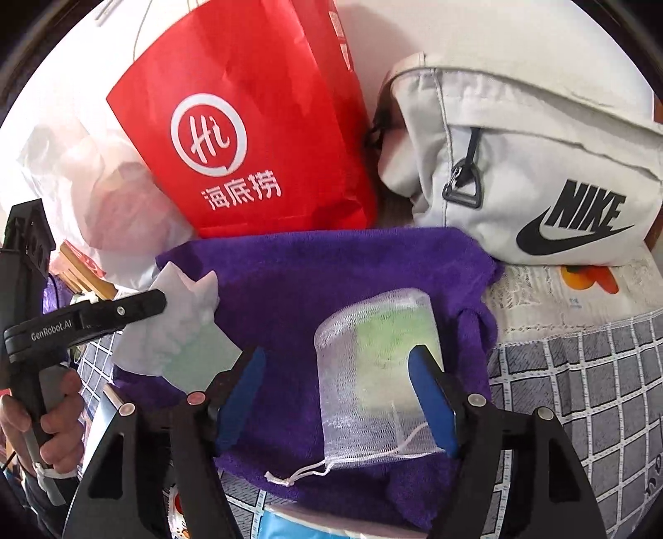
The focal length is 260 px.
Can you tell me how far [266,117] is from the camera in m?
0.160

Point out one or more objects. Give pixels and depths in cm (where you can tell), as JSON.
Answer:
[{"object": "white foam", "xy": [187, 332], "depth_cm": 17.7}, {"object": "grey Nike bag", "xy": [539, 166], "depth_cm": 12.5}, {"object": "checked bedspread", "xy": [580, 394]}, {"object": "red paper bag", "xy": [249, 125], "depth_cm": 16.5}]

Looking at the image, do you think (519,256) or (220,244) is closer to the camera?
(519,256)

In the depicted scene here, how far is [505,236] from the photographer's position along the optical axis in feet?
0.568

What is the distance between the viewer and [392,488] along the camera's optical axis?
109 mm

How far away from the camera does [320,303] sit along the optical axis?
224 millimetres

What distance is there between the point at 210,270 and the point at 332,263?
16.3 cm

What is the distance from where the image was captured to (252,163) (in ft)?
0.642

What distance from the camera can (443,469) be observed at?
0.099 meters

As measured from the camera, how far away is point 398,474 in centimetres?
11.5

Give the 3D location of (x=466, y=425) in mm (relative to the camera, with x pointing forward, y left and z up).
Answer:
(63, -40, -44)

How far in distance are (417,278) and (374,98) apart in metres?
0.198

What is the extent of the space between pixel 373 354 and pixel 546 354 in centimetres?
13.7

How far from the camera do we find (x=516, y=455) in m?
0.056

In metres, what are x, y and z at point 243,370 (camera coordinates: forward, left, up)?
(0.088, 0.036, -0.033)

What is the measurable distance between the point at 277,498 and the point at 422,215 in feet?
0.849

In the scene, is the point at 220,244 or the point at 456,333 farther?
the point at 220,244
